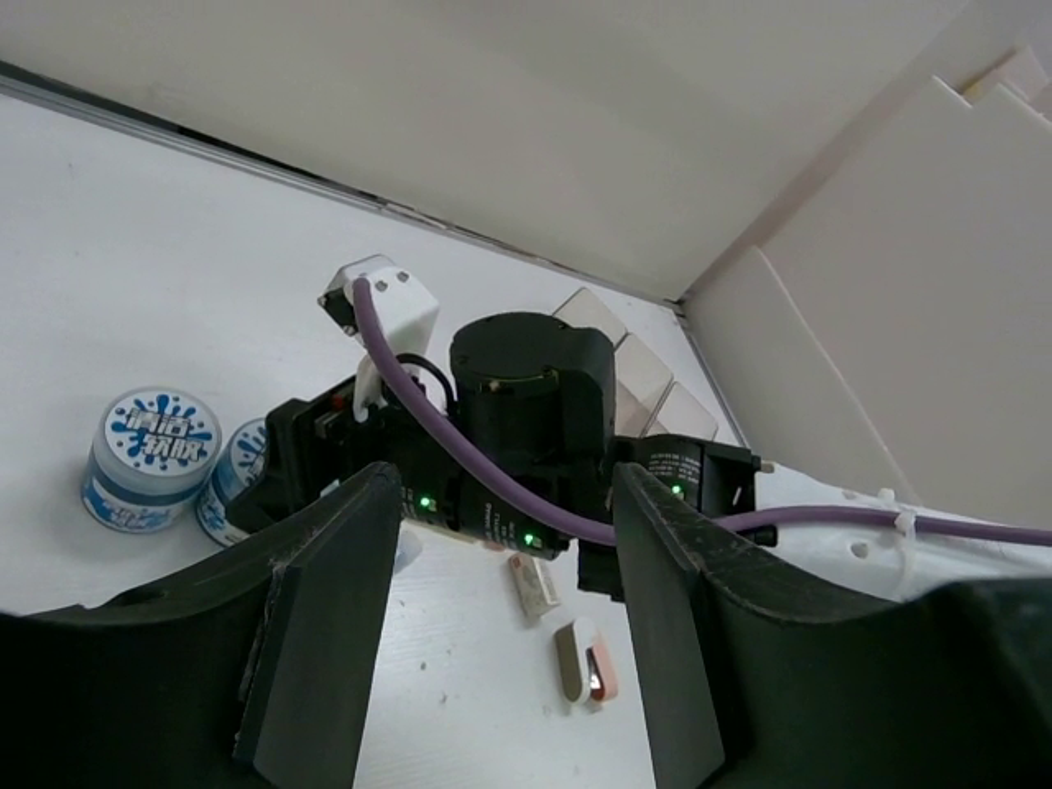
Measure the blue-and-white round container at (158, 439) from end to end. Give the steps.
True size ≈ 9.0 cm
Edges: (120, 529), (180, 390)
Size in pixels = sqrt((180 - 120)^2 + (529 - 390)^2) = 151 px
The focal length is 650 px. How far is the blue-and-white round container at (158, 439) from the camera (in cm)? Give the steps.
Depth = focal length * true size / size in pixels = 650 * 9.0 / 151 = 38.7 cm
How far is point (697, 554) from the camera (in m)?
0.089
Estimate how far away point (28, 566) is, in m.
0.352
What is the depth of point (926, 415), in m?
0.811
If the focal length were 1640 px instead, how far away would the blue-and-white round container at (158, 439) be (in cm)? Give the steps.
Depth = focal length * true size / size in pixels = 1640 * 9.0 / 151 = 97.7 cm
